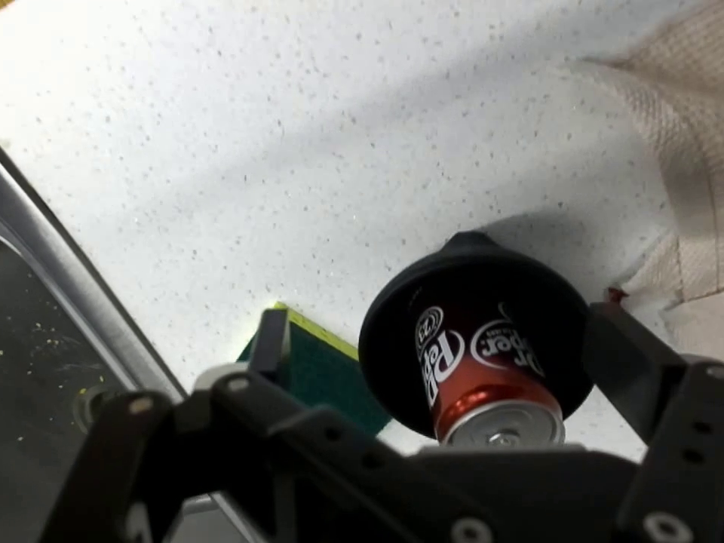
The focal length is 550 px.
Euclidean the bowl at [394, 351]–the can at [487, 376]: 0.076m
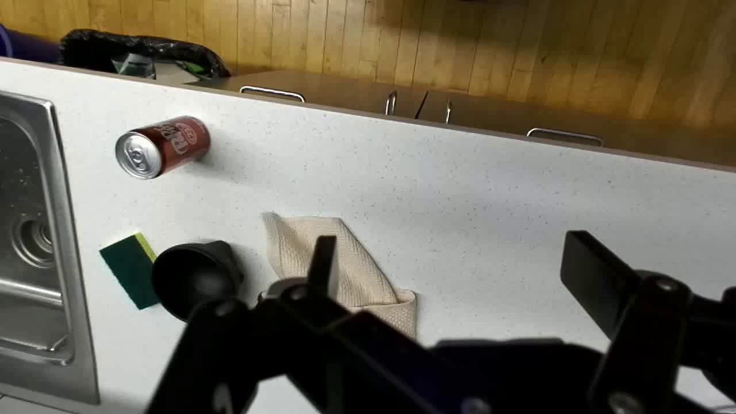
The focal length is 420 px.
Euclidean the spot at [87, 107]–the spot at [463, 315]: 0.580m
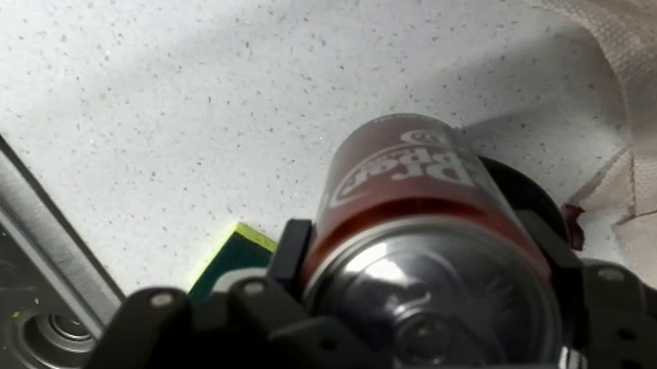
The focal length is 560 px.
Euclidean the spot at [105, 11]–the can at [402, 171]: 0.223m
